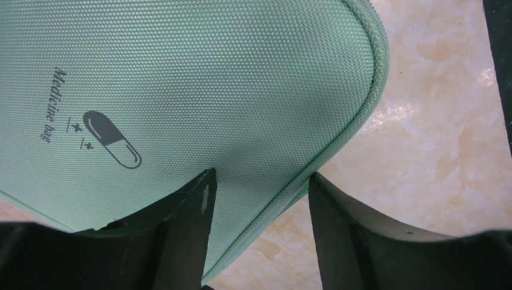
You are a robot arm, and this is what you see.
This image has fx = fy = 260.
> Determine if the pill icon near (100, 126) is positioned left of the end effector.
Yes.
> How much approach distance remains between the fingertips and the pill icon near (100, 126)?
0.019 m.
